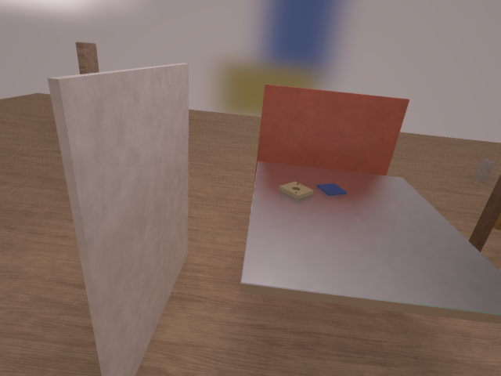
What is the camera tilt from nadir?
Approximately 65°.
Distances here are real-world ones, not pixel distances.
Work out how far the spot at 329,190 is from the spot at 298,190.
Approximately 14.3 centimetres.
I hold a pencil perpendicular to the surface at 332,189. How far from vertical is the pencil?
Approximately 1°.
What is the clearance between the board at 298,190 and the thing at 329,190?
Approximately 5.7 centimetres.
